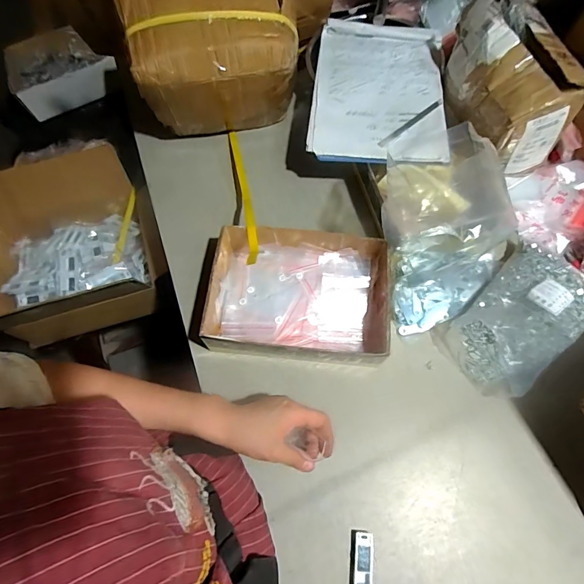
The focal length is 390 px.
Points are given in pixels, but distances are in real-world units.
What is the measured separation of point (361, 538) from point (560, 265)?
0.455 metres

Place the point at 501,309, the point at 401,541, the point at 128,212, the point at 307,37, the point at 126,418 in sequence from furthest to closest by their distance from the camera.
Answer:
the point at 128,212, the point at 307,37, the point at 501,309, the point at 401,541, the point at 126,418

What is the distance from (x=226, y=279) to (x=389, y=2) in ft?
2.033

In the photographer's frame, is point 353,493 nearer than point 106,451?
No

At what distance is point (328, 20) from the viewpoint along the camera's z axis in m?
0.697

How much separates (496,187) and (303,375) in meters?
0.369

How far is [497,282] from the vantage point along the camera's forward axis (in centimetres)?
56.8

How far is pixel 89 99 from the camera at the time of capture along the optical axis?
1.045 m

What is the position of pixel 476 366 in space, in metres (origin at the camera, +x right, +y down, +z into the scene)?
(0.266, 0.108, 0.559)

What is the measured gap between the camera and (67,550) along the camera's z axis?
0.685ft

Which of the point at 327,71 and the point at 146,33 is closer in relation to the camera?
the point at 146,33

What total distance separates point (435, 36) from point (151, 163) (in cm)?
56.0

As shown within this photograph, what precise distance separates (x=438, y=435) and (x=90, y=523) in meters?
0.442

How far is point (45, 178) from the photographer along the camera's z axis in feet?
2.713

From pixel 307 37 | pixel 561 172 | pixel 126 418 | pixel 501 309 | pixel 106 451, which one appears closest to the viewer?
pixel 106 451

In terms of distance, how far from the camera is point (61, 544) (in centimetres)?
20.9

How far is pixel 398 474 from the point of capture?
509mm

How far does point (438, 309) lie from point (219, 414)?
0.351 metres

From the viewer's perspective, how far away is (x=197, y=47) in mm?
547

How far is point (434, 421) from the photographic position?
53.6cm

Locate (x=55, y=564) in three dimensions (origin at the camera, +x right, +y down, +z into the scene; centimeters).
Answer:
(-12.3, 14.2, 20.2)

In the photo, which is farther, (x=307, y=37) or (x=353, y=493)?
(x=307, y=37)

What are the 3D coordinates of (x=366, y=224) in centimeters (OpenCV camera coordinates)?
(12.7, -11.6, 66.5)
